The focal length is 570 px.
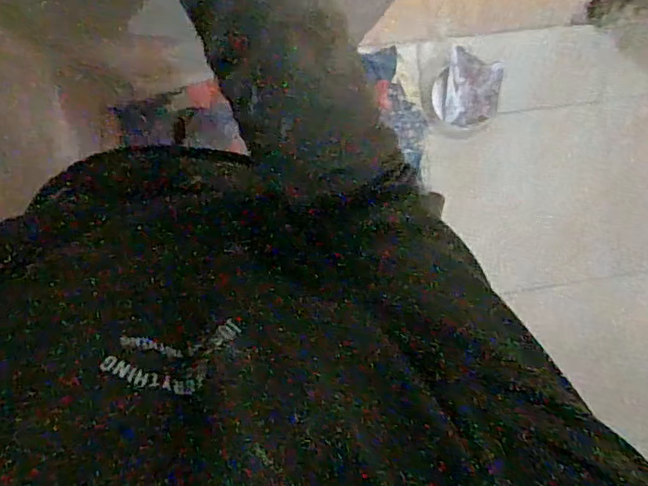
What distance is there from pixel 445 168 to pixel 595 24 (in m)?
0.55

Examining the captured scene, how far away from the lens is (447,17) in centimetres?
154.7

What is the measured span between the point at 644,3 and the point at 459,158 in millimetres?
557

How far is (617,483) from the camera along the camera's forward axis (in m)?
0.26

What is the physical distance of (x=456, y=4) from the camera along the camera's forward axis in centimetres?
157.3

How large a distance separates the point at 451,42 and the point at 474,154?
0.30m

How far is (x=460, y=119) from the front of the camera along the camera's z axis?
1.49m

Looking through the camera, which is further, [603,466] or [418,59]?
[418,59]

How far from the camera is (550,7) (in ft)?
5.22

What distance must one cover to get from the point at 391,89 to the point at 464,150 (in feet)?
0.84

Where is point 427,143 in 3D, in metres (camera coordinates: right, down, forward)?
(0.278, -0.267, 1.536)

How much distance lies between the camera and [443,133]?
152.2 centimetres

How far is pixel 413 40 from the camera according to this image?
4.956ft

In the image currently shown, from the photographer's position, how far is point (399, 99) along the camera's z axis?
149.1cm

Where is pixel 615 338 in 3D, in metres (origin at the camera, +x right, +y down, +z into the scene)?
(0.553, 0.180, 1.117)

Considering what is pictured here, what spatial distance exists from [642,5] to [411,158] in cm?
65.7

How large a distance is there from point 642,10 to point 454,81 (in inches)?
18.79

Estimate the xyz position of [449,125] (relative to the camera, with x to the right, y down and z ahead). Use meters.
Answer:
(0.329, -0.312, 1.511)

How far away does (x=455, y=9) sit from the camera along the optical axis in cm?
157.5
